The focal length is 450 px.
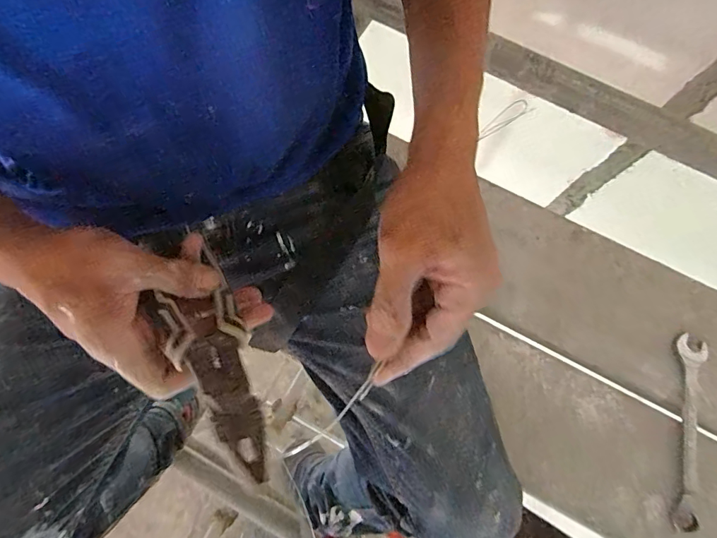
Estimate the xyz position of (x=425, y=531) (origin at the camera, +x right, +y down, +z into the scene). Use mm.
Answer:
(60, 239, 422)

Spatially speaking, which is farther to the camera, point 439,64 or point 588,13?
point 588,13

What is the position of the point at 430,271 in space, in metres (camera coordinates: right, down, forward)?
(0.041, 0.001, 0.264)

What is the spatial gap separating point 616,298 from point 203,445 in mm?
773

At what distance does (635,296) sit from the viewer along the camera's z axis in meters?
0.546

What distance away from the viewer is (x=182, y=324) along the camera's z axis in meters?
0.277

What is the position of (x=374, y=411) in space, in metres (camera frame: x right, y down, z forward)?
(0.014, 0.127, 0.409)

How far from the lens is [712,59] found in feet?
2.094

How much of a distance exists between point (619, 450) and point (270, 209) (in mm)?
451

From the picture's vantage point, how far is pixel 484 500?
15.30 inches

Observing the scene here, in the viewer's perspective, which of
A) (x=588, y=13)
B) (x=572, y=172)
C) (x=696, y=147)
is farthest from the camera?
(x=572, y=172)

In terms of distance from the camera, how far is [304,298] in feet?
1.334

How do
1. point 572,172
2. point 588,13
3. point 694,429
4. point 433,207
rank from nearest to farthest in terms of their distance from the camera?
1. point 433,207
2. point 694,429
3. point 588,13
4. point 572,172

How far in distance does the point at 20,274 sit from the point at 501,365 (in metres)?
0.464

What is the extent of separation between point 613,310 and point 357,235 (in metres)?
0.337

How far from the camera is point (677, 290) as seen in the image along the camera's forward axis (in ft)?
1.772

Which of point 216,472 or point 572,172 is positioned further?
point 572,172

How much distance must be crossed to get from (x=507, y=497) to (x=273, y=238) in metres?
0.300

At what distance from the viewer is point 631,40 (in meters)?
0.661

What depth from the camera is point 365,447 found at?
1.469 ft

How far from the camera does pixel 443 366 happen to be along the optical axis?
40.1 centimetres

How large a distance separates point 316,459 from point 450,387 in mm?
450

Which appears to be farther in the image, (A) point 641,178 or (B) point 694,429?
(A) point 641,178
